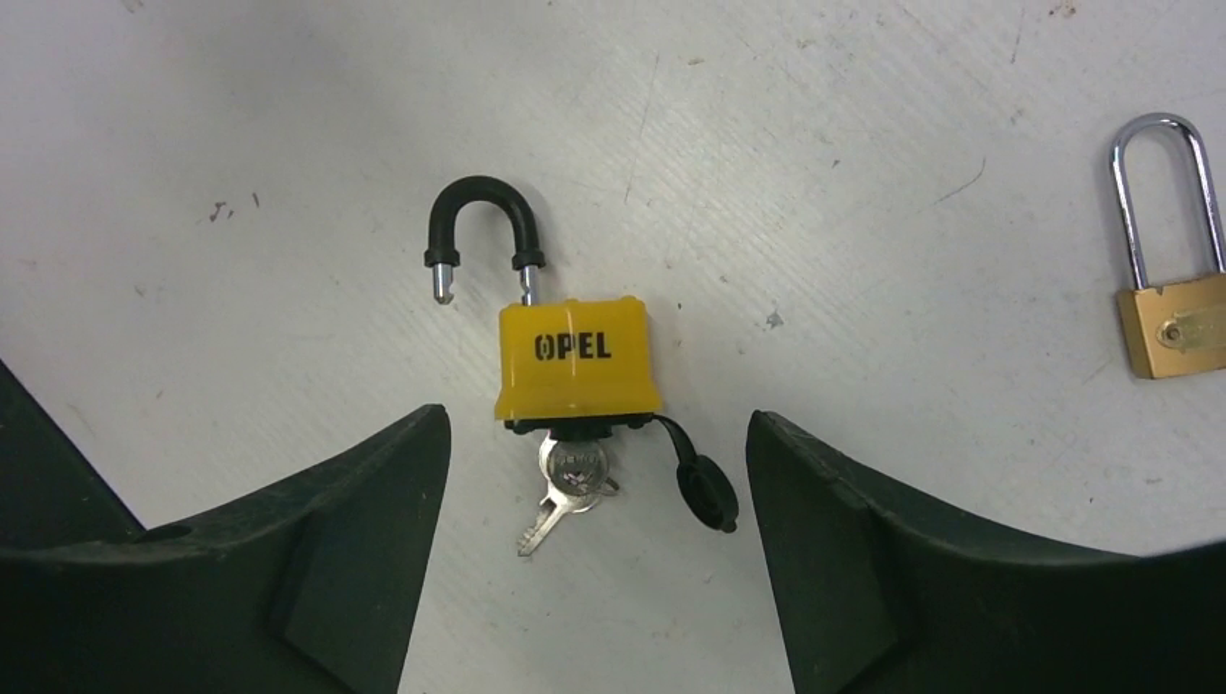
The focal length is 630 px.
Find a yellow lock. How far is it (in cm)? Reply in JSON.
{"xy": [1173, 317], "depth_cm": 17.4}
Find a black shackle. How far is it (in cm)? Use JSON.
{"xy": [479, 188], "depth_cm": 19.3}
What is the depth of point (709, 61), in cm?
19.9
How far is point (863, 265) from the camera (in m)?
0.195
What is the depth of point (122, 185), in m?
0.233
